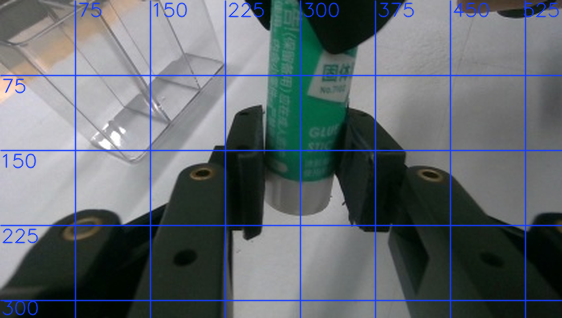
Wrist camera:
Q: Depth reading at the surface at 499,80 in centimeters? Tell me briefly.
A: Close to 21.7 cm.
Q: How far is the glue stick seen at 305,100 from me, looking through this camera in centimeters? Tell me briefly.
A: 9.0 cm or so.
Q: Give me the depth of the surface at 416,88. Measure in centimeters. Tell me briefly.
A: Maybe 22.2 cm.
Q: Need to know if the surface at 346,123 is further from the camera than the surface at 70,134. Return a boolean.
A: False
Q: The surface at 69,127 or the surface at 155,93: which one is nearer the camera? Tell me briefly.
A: Closer: the surface at 155,93
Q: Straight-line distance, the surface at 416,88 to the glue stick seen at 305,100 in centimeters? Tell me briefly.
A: Estimated: 16.9 cm.
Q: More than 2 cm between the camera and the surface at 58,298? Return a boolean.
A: True
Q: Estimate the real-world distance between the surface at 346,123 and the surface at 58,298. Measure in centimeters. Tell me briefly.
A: About 8.8 cm.
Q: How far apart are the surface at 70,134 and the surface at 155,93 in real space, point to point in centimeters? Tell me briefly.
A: Around 9.9 cm.
